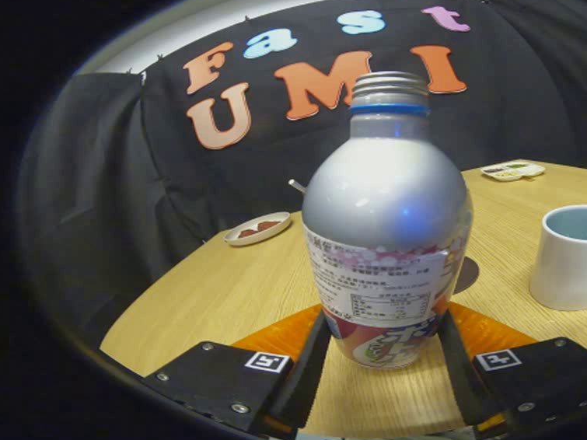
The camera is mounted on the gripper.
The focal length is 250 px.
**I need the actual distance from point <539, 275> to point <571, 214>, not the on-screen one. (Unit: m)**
0.065 meters

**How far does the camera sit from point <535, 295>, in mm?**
118 millimeters

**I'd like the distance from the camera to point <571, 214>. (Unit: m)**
0.106 meters

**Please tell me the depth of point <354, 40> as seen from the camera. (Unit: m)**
0.556 meters

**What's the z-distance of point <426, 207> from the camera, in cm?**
6.7 centimeters

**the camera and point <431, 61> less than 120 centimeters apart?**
yes

